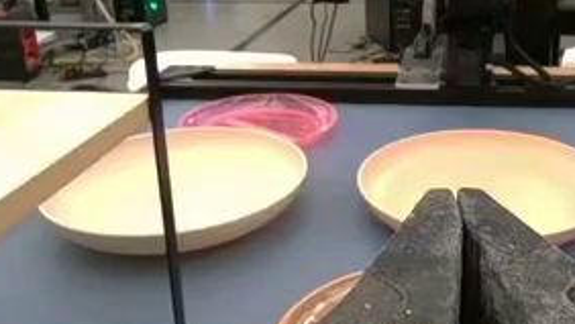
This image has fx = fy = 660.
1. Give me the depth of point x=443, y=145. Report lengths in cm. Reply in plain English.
The range from the camera to point x=443, y=145 is 57.9 centimeters.
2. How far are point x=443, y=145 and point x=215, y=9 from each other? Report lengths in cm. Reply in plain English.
distance from point x=443, y=145 to point x=215, y=9 is roughly 504.0 centimeters
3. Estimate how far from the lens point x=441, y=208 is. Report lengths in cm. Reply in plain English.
From the viewpoint of this photo, point x=441, y=208 is 9.4 centimeters away.
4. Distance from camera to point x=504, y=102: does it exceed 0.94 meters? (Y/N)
N
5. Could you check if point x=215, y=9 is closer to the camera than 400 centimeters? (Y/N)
N
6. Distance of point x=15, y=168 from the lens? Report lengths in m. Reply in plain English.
From the lens, point x=15, y=168 is about 0.264 meters away.
